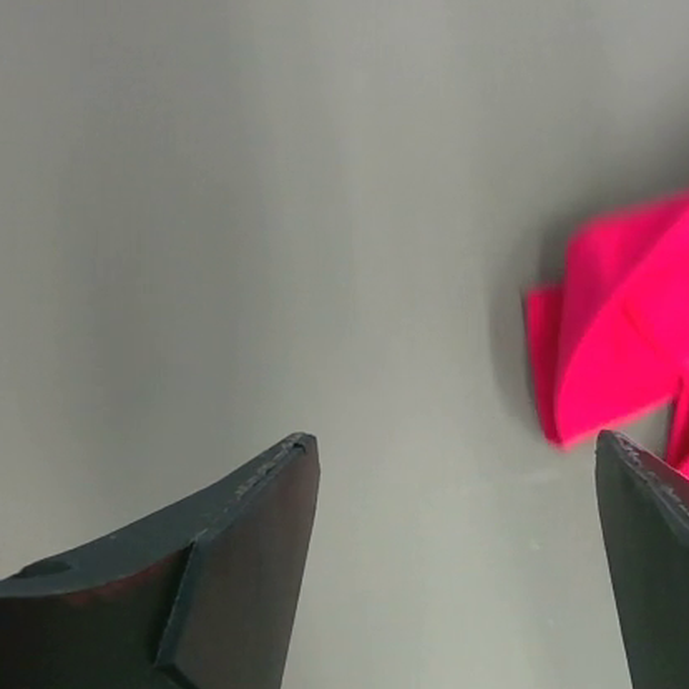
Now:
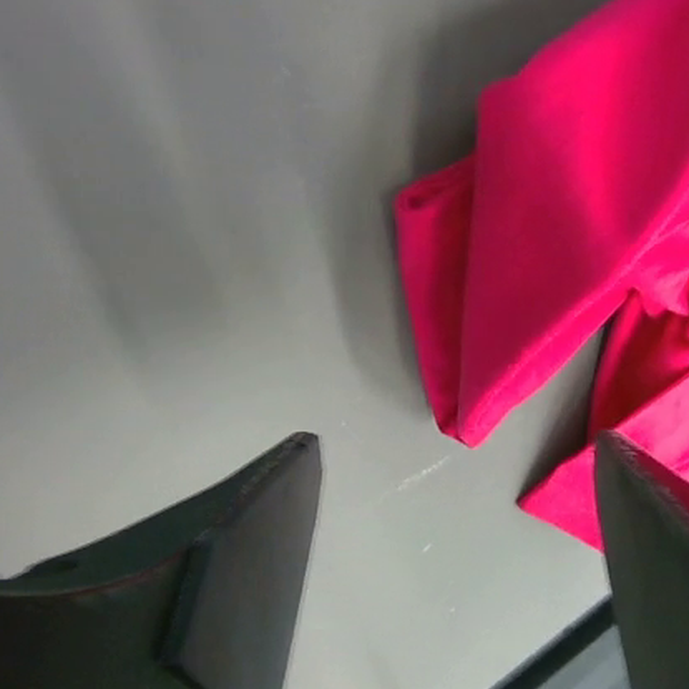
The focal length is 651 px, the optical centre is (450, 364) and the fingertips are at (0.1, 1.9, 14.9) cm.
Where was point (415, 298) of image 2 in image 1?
[534, 353]
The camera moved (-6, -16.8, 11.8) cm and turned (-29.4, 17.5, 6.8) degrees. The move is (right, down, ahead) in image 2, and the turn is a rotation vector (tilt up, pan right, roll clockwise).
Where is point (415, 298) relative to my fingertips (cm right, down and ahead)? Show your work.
Match in image 1: (534, 353)
Lens distortion: small
Corrected for the turn = (534, 353) rotated by (29.4, -17.5, -6.8) degrees = (301, -21)
Parallax in y = -21 - 298 = -319 px
Pixels from centre = -21 - 364 = -385 px
Depth = (focal length * move down - pixels from centre * move ahead) / parallax = (651 * (-16.8) - (-385) * 11.8) / (-319) = (-10936.8 - (-4543)) / (-319) = -6393.8 / (-319) = 20.0 cm
Right of the camera = (x - centre x) * depth / focal length = (415 - 450) * 20.0 / 651 = -1.1 cm
Down from the camera = (y - centre y) * depth / focal length = (298 - 364) * 20.0 / 651 = -2.0 cm
From the fingertips = (right, down, depth) - fingertips = (-1.1, -2.0, 20.0) - (0.1, 1.9, 14.9) = (-1.2, -3.9, 5.1) cm
Between the fingers? no
